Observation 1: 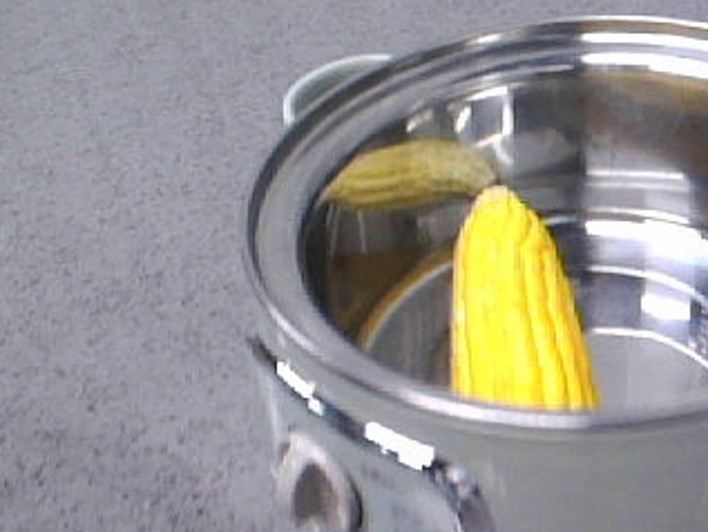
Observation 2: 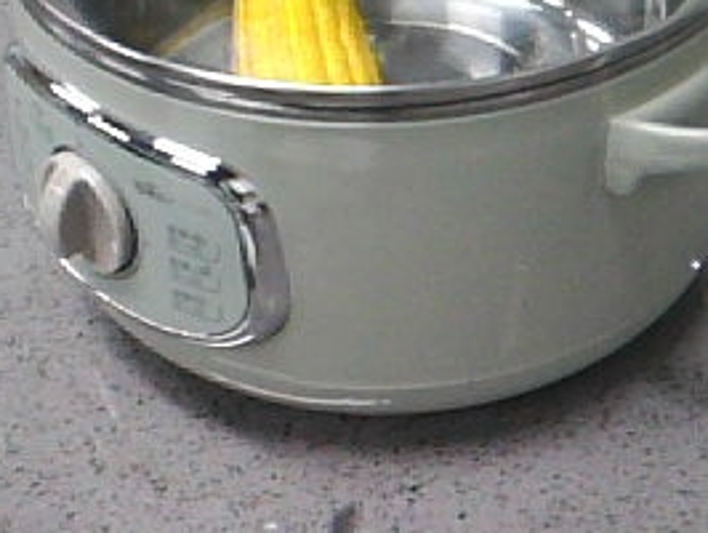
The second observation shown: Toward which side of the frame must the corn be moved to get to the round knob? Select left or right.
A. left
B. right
A.
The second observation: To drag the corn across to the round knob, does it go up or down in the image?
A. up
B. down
B.
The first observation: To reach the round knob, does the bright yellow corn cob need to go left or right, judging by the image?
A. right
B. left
B.
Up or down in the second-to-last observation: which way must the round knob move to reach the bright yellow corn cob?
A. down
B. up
B.
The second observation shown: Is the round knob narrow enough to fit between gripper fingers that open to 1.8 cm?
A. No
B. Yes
A.
